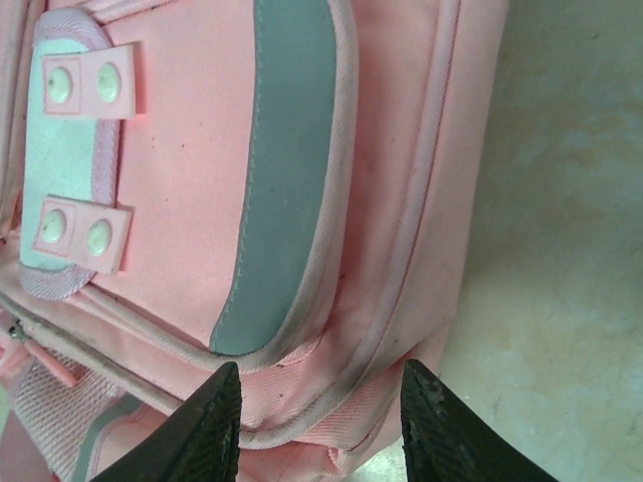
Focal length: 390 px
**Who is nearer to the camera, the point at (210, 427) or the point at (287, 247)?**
point at (210, 427)

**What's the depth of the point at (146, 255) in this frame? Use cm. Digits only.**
15

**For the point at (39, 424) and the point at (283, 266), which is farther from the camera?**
point at (39, 424)

